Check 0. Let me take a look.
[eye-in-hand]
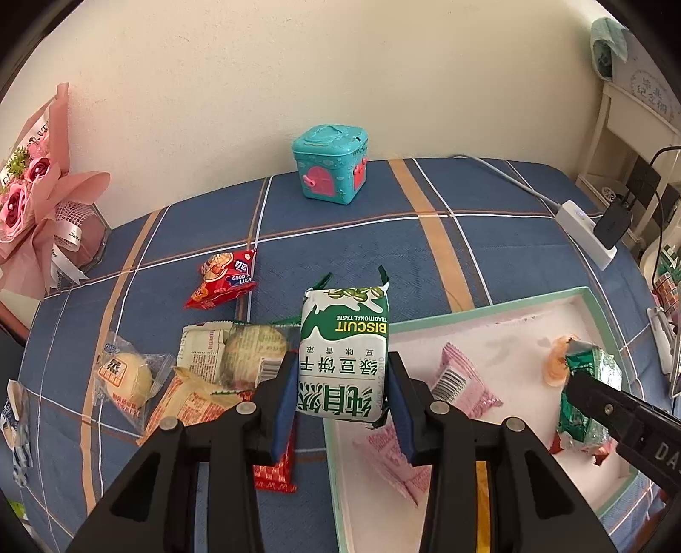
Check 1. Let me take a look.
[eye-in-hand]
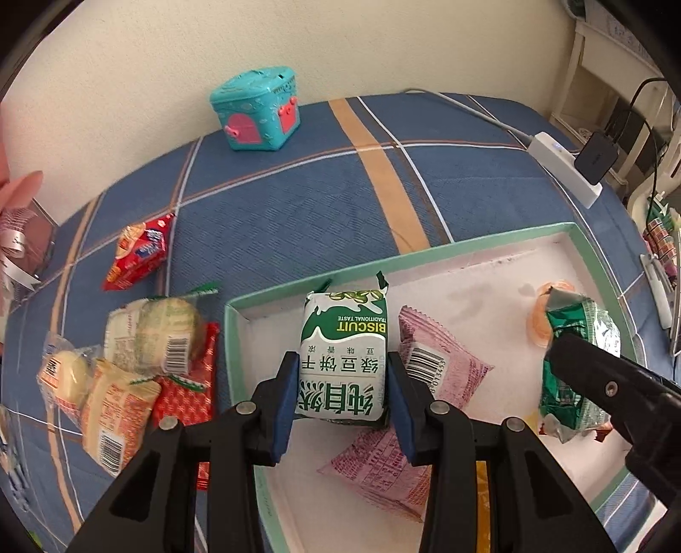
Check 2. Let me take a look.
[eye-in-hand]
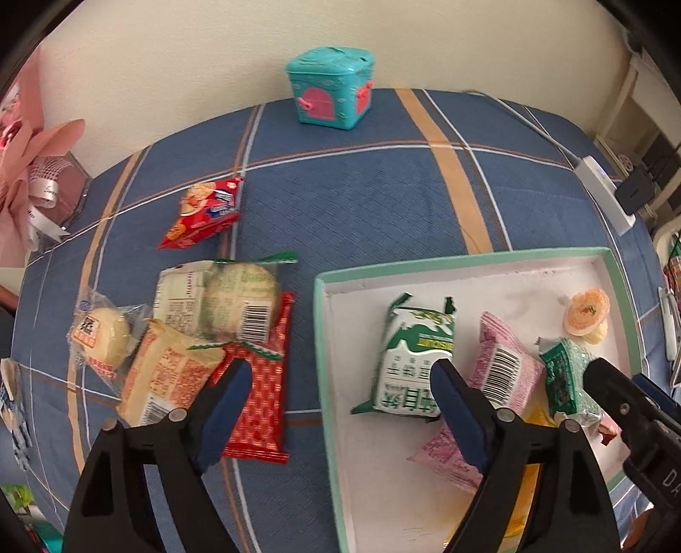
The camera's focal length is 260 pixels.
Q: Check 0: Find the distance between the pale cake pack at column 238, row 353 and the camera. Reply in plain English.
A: About 18.7cm from the camera.
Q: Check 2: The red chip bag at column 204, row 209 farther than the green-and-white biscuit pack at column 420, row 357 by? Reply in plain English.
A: Around 2.9cm deeper.
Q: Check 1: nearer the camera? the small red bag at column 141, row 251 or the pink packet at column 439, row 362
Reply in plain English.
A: The pink packet, by the look of it.
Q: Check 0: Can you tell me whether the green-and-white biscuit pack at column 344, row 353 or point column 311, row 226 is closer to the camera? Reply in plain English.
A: That would be the green-and-white biscuit pack at column 344, row 353.
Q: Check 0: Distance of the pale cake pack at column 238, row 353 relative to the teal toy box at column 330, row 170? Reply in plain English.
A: It comes to 22.2cm.
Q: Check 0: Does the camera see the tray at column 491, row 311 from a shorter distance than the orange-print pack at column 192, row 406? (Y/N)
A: N
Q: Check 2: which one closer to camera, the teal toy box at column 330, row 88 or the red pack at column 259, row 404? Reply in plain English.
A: The red pack is closer to the camera.
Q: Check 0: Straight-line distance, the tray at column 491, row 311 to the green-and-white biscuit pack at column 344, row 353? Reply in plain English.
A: It's about 15.4cm.
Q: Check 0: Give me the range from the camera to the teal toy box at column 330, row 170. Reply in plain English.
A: It's roughly 28.2cm from the lens.
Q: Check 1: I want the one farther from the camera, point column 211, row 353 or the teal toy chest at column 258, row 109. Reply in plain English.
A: The teal toy chest at column 258, row 109 is the farther one.
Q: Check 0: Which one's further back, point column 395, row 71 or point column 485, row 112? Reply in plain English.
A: The more distant is point column 485, row 112.
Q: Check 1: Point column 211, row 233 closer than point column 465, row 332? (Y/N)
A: N
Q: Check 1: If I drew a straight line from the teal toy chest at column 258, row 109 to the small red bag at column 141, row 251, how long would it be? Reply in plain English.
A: ~17.1cm
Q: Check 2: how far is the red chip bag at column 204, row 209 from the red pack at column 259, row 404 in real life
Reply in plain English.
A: Roughly 14.3cm in a straight line.
